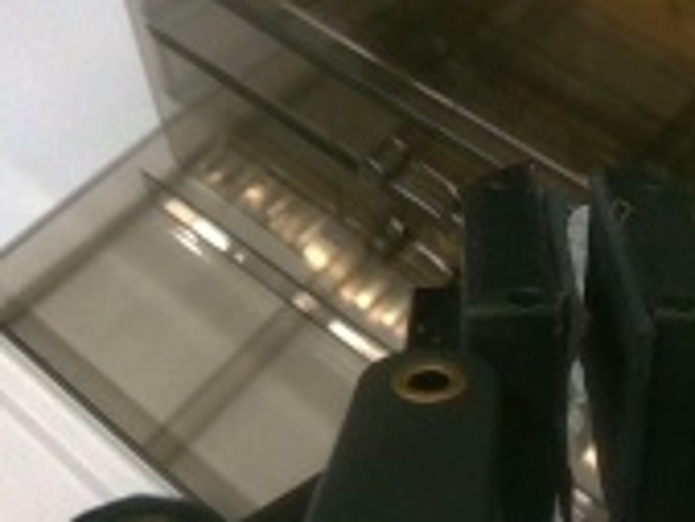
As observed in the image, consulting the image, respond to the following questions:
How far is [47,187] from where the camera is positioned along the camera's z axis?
1.082ft

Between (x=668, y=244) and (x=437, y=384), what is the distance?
0.027 meters

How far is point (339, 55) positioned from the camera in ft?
0.709

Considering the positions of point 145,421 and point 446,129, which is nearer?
point 446,129

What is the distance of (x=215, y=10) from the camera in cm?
24.0

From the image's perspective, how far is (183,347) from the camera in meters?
0.292

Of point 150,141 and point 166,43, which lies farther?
point 150,141

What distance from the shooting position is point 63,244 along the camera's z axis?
316 millimetres

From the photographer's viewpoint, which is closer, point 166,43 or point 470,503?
point 470,503

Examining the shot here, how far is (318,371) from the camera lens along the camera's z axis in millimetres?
284

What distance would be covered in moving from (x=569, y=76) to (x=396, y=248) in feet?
0.357

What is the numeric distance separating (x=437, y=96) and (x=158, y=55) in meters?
0.111

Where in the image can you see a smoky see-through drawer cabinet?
(635, 30)

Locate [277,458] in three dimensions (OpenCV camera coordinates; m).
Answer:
(-0.019, 0.057, 0.270)

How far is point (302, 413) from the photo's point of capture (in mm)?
277

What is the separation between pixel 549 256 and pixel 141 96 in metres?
0.292

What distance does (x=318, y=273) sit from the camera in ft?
0.989

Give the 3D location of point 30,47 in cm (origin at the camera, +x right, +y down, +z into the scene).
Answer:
(-12.4, -8.6, 37.0)
